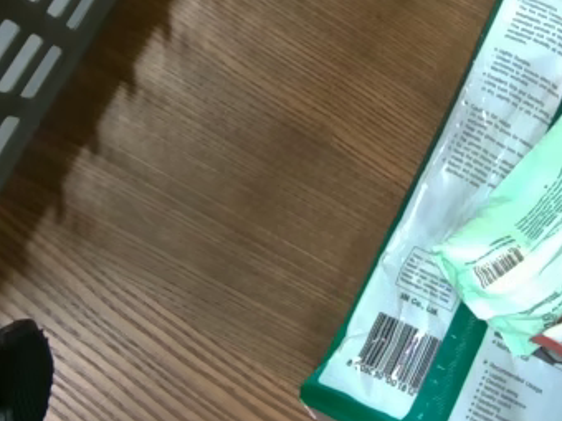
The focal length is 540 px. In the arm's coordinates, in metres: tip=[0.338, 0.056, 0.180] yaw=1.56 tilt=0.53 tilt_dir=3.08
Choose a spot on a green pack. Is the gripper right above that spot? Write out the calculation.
Green pack: pixel (420, 382)
Where the gripper would land: (318, 249)
Offset right in the picture ~ 0.053 m
Offset up in the picture ~ -0.064 m
Picture right, in the arm's axes = (cos(yaw), sin(yaw)) = (cos(1.56), sin(1.56)) = (0.011, 1.000)
Picture up, in the arm's axes = (-sin(yaw), cos(yaw)) = (-1.000, 0.011)
Move = offset right * picture right + offset up * picture up = 0.053 * (0.011, 1.000) + (-0.064) * (-1.000, 0.011) = (0.065, 0.052) m
Goal = tip + move = (0.338, 0.056) + (0.065, 0.052) = (0.403, 0.108) m
Distance to move = sqrt(0.065**2 + 0.052**2) = 0.083 m
Lined up (within 0.02 m)? 0.083 >= 0.02, so no
